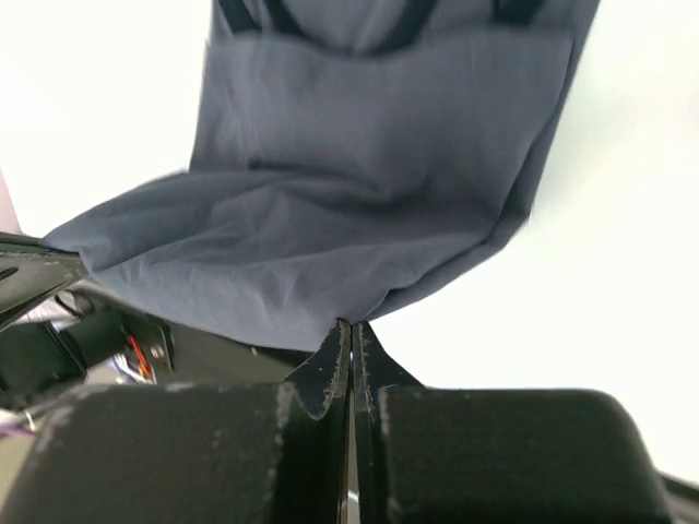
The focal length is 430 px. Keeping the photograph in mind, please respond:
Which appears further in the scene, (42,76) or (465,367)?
(42,76)

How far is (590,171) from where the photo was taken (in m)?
0.238

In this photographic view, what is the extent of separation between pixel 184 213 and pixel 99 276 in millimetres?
66

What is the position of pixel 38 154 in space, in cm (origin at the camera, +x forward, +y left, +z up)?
(55.9, 44.3, 16.5)

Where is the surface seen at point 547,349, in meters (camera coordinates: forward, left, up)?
(0.291, -0.134, -0.055)

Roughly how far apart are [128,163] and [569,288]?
46.9cm

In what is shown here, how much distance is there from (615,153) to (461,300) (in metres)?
0.139

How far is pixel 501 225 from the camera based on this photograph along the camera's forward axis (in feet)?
0.847

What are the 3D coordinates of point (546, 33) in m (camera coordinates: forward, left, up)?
(0.213, -0.099, 0.126)

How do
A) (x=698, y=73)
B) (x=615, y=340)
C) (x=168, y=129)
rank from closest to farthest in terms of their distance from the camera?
(x=698, y=73)
(x=615, y=340)
(x=168, y=129)

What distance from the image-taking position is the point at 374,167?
29.2cm

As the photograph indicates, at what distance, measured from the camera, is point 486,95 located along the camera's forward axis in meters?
0.239

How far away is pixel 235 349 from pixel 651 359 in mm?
388

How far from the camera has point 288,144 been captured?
32.3 cm

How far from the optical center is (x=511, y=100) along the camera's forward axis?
9.20 inches

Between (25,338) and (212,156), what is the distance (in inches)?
11.81

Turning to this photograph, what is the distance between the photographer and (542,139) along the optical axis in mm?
237

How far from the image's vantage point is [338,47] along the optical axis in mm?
278

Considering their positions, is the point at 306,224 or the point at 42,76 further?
the point at 42,76

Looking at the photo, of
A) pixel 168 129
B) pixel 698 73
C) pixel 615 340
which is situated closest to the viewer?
pixel 698 73

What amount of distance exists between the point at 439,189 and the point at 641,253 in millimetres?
125

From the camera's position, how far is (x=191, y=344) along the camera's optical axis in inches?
20.32

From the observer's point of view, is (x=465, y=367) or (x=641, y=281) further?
(x=465, y=367)
